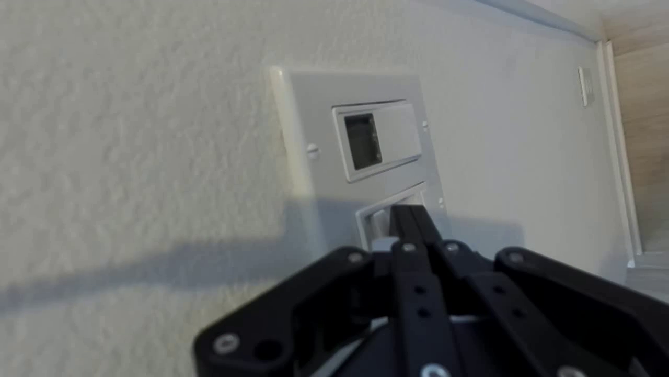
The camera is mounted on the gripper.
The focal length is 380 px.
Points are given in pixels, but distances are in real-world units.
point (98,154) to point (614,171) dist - 1.163 meters
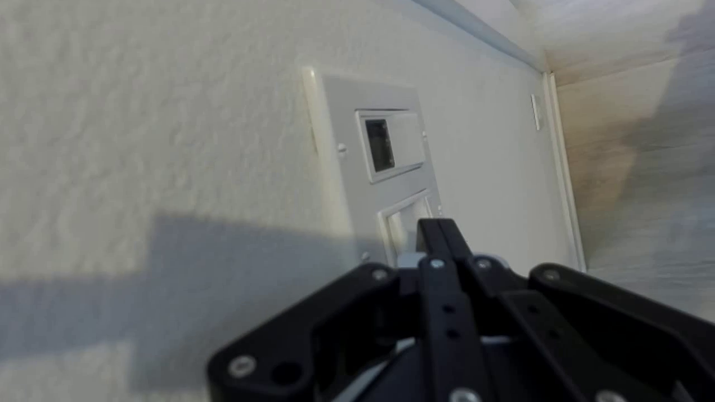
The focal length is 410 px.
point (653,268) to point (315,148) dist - 1.325 meters
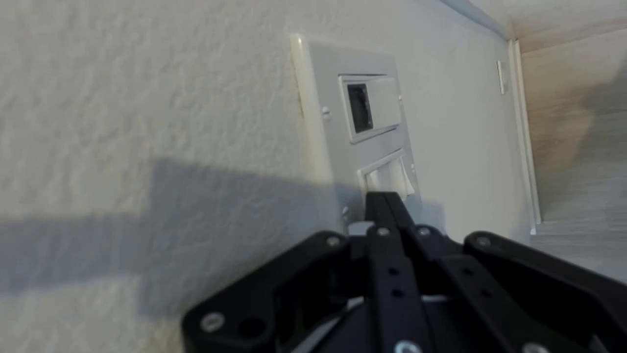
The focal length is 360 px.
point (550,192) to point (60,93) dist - 1.362 meters
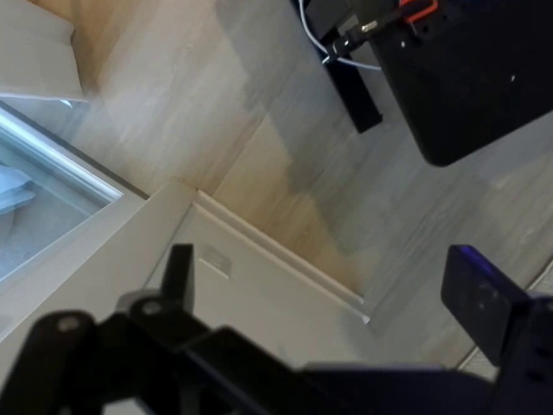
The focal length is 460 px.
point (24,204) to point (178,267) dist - 1.331 meters
